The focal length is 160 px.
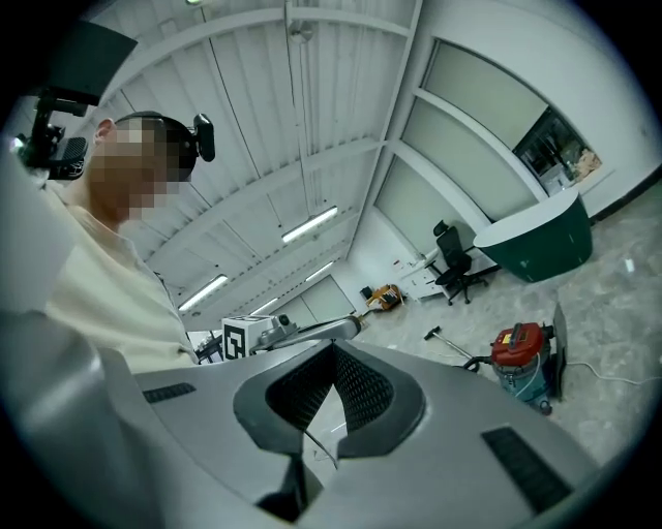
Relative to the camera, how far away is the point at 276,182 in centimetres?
178.0

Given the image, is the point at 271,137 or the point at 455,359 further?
the point at 271,137

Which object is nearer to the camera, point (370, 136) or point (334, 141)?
point (334, 141)

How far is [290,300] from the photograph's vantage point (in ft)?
16.922

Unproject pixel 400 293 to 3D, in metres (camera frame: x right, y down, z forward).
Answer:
(2.105, 0.899, 4.473)

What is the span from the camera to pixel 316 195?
8.812 feet

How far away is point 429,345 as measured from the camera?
159.9cm

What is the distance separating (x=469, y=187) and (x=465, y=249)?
107.0 centimetres

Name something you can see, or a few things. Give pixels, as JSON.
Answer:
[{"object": "vacuum", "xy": [519, 355]}]

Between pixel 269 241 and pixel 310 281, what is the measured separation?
8.803ft

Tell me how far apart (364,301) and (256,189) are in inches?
184.06

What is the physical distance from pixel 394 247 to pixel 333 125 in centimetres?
295.7

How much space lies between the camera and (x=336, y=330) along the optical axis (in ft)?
0.554

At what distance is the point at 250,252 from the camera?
285.0 cm

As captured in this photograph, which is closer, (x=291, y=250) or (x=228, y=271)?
(x=228, y=271)

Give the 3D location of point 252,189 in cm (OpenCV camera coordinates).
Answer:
(-97.3, -93.0, 172.1)

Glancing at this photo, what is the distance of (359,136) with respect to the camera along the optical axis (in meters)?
2.041

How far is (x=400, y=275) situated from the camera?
3.501 meters
